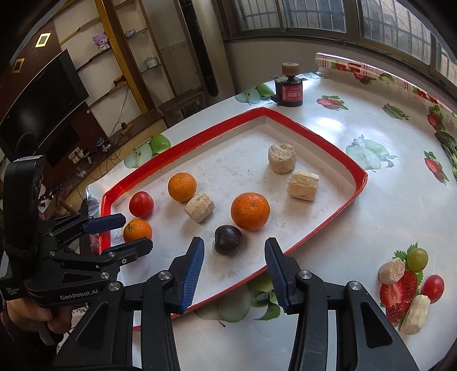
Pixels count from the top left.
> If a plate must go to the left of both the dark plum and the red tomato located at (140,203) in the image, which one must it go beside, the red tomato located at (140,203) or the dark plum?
the red tomato
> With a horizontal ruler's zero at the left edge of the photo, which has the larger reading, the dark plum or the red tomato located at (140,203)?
the dark plum
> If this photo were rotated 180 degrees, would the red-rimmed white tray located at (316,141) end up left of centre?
yes
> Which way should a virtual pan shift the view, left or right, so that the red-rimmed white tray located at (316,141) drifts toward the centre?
right
